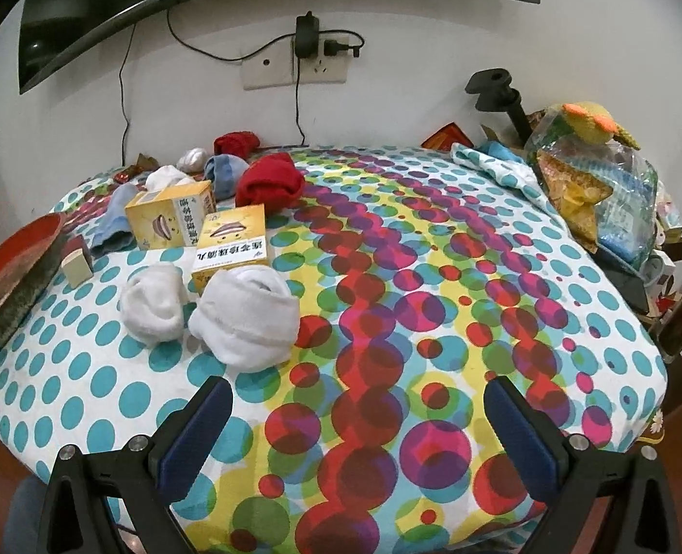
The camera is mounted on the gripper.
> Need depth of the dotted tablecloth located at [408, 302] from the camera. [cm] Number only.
18.8
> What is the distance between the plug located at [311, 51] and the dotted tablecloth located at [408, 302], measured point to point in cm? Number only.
38.7
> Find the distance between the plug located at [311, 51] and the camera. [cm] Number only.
34.0
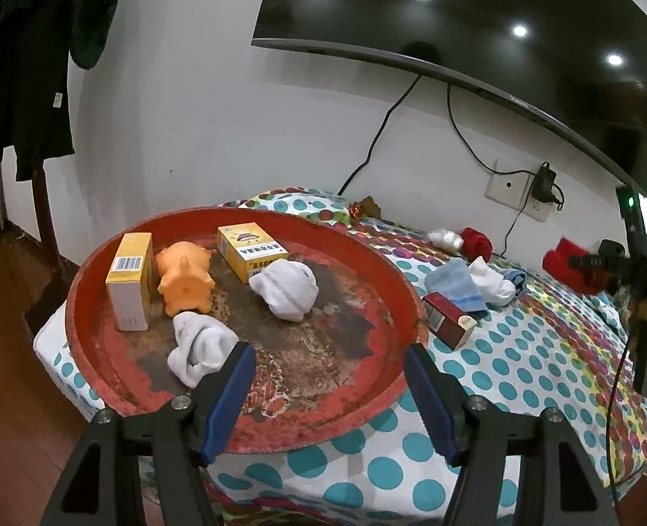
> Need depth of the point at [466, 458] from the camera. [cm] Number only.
5.3
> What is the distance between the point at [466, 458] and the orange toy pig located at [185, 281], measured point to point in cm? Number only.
22.4
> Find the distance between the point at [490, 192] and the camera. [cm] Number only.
50.1
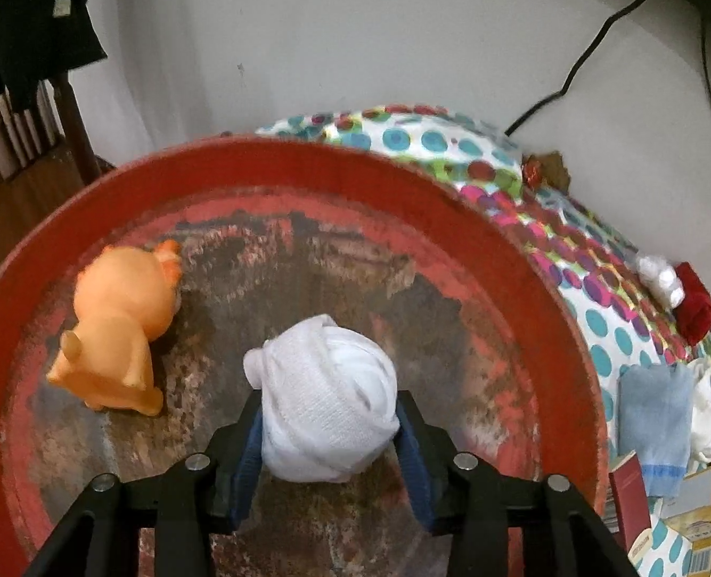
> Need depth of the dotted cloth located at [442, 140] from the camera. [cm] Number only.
26.9
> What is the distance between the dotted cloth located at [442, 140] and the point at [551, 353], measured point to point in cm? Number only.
20.7
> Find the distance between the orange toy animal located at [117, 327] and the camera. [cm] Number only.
9.8
